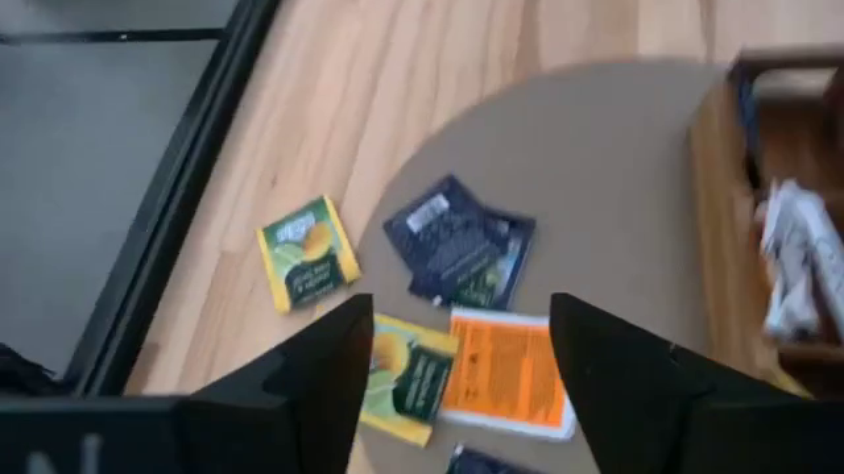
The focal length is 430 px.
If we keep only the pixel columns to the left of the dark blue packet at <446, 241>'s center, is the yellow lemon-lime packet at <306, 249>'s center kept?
Yes
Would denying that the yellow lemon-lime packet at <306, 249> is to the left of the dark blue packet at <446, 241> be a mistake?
Yes
